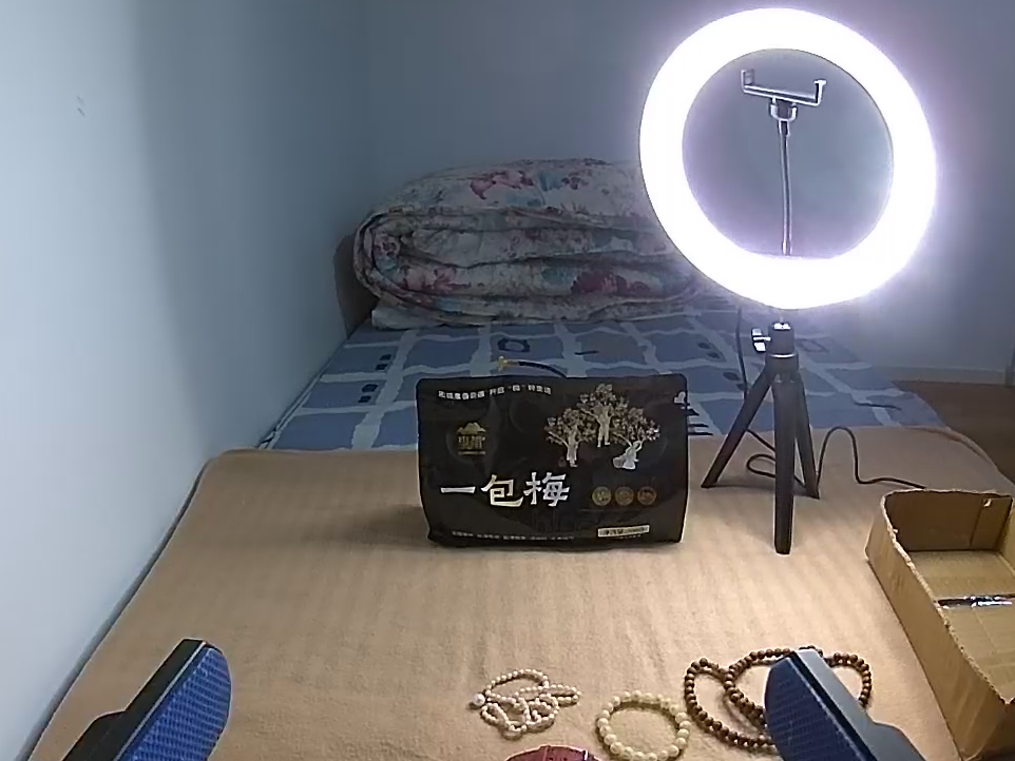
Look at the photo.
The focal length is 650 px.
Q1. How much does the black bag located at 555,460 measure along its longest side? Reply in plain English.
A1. Estimated 0.233 metres.

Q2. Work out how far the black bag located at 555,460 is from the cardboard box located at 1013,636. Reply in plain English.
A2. About 0.434 metres apart.

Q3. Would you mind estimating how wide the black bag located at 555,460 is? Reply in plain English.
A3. That'd be about 0.144 metres.

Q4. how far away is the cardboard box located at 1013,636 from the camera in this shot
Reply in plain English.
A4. It's roughly 0.393 metres from the lens.

